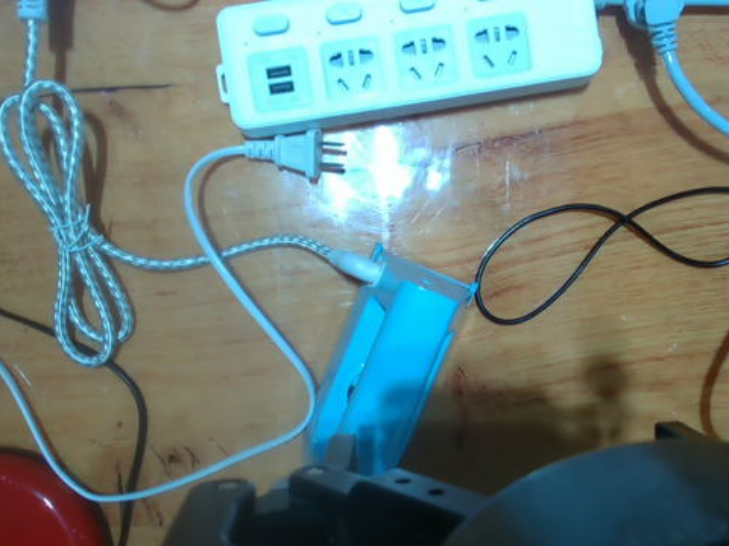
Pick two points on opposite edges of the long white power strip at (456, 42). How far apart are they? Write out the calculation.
Real size ≈ 21.8 cm
Edges: (218, 75), (596, 23)
Size in the image = √((596 − 218)² + (75 − 23)²) = 382 px
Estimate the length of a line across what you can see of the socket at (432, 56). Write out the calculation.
Real size ≈ 3.4 cm
Edges: (396, 61), (455, 53)
Size in the image = √((455 − 396)² + (61 − 53)²) = 60 px
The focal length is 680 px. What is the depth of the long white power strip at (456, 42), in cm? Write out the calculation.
Depth = focal length × real size ÷ size in the image = 680 × 21.8 ÷ 382 = 38.8 cm
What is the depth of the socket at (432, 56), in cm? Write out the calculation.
Depth = focal length × real size ÷ size in the image = 680 × 3.4 ÷ 60 = 38.5 cm
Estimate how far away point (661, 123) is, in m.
0.42
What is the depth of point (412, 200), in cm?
42.7
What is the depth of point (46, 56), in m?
0.42
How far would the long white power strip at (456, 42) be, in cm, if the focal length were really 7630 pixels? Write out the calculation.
Depth = focal length × real size ÷ size in the image = 7630 × 21.8 ÷ 382 = 435.4 cm
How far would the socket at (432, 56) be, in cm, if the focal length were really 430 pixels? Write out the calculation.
Depth = focal length × real size ÷ size in the image = 430 × 3.4 ÷ 60 = 24.4 cm
